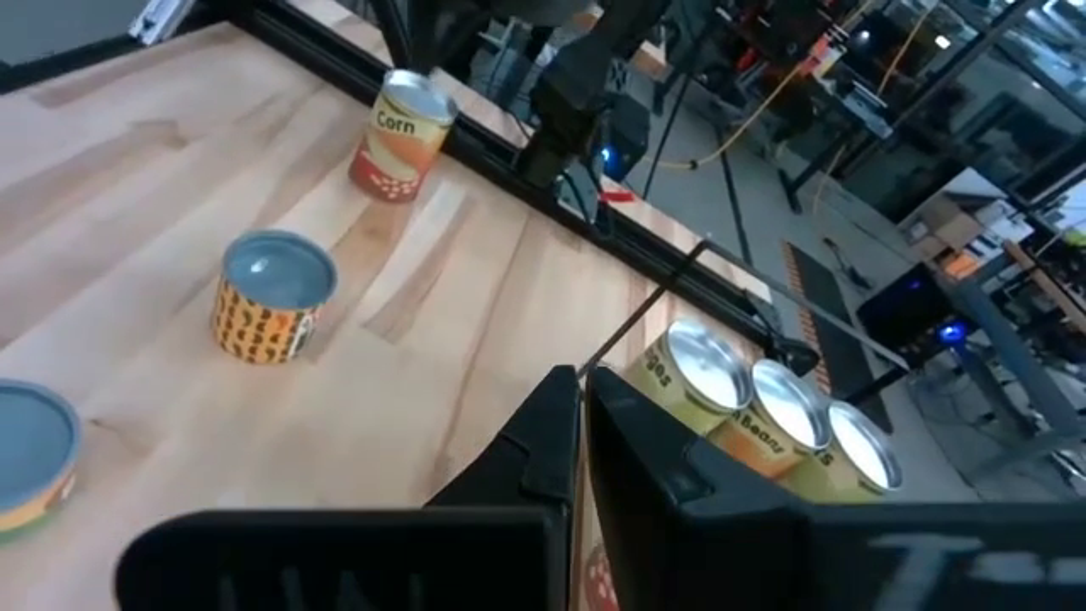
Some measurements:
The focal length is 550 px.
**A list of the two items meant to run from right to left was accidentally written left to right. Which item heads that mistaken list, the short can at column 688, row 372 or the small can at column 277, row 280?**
The small can

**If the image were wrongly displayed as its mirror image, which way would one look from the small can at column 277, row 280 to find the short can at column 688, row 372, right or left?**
Left

